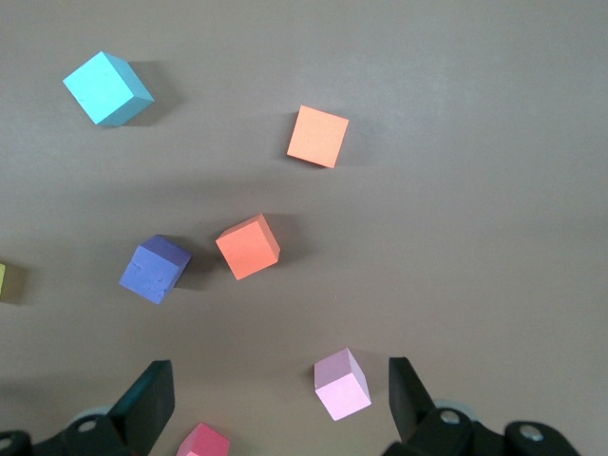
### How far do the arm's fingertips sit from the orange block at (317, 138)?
My estimate: 31.7 cm.

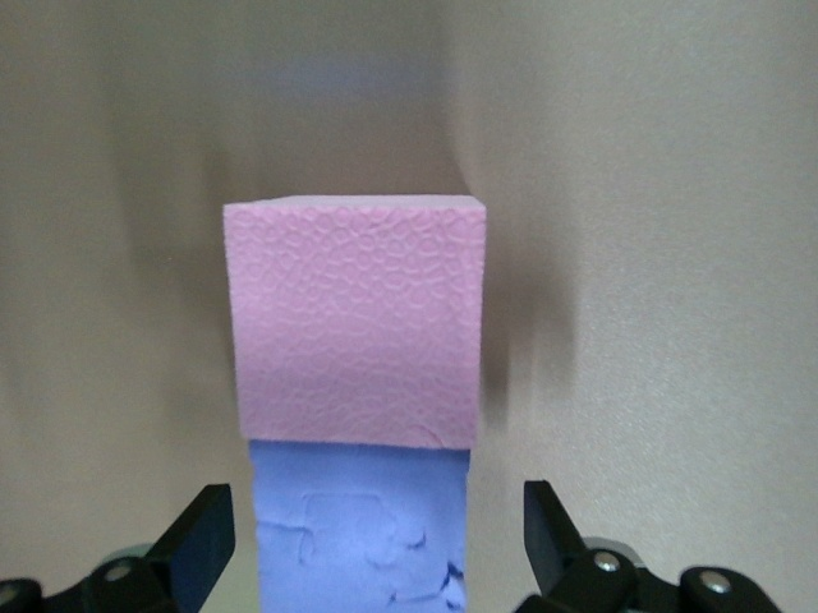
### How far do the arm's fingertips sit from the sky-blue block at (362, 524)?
My estimate: 3.2 cm.

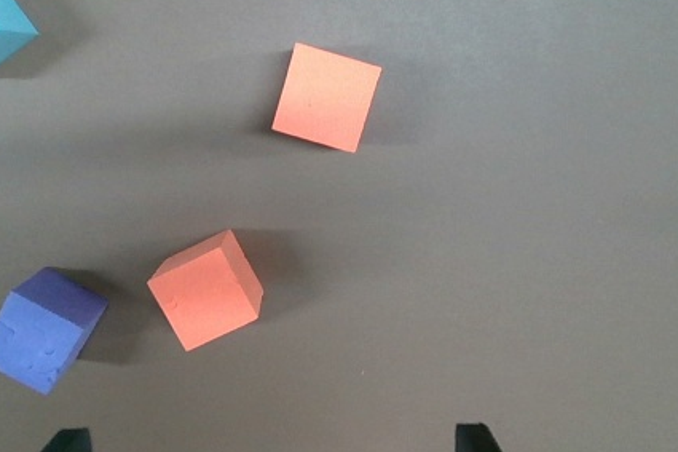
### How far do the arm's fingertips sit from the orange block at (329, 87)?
My estimate: 28.0 cm.

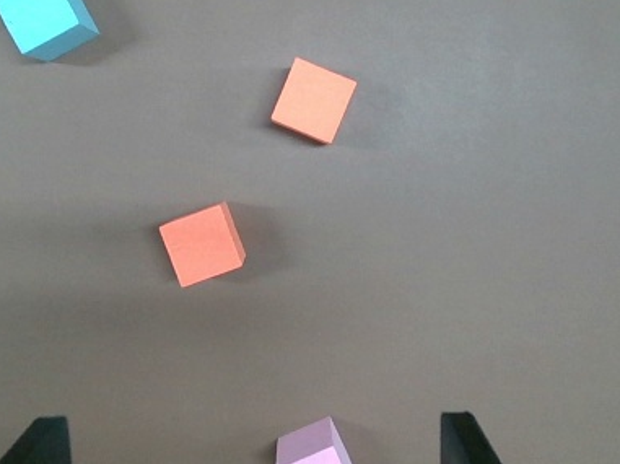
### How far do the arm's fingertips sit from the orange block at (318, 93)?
My estimate: 42.2 cm.

